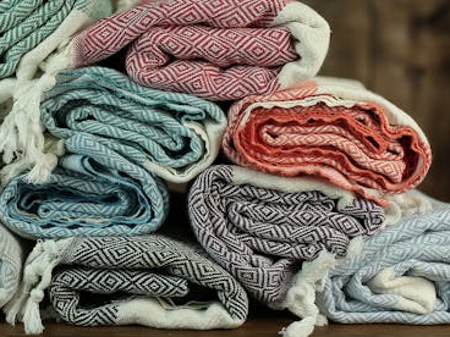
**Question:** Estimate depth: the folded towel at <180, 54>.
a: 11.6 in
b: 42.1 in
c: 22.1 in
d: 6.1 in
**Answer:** b

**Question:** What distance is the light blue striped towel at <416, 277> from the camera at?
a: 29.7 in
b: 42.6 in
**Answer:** b

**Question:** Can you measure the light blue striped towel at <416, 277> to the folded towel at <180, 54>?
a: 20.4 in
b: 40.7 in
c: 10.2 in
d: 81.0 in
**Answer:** c

